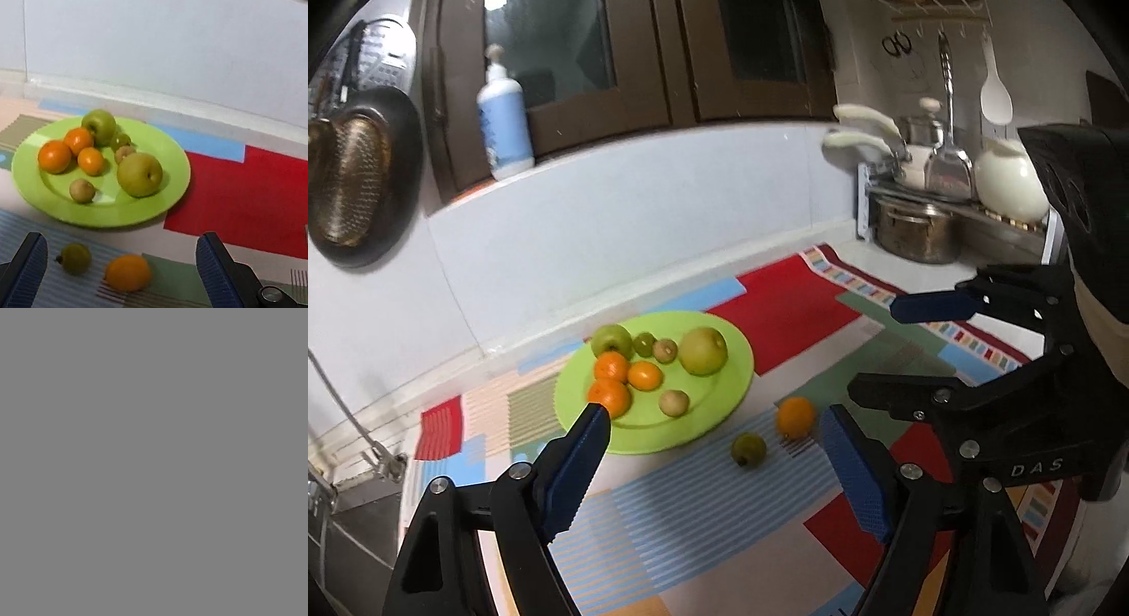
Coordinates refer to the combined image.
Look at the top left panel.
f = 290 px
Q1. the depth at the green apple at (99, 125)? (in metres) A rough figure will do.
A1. 0.38 metres

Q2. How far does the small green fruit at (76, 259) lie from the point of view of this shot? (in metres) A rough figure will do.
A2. 0.23 metres

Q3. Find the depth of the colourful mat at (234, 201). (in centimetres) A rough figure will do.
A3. 33 centimetres

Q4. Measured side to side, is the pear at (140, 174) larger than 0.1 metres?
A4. No

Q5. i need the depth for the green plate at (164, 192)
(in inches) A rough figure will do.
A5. 13 inches

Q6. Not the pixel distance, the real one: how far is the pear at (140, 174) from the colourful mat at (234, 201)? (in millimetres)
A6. 126 millimetres

